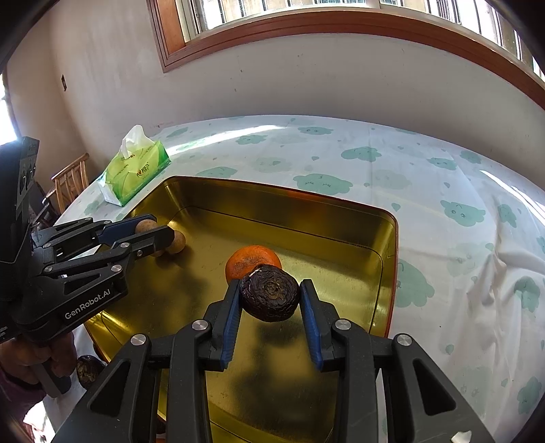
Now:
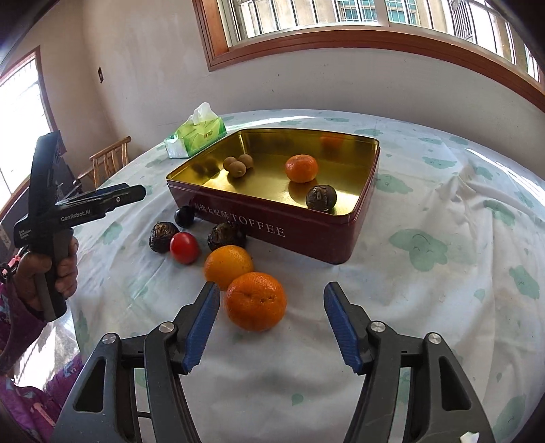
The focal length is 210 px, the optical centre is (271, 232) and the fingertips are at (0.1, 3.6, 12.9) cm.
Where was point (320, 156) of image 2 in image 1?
[291, 222]
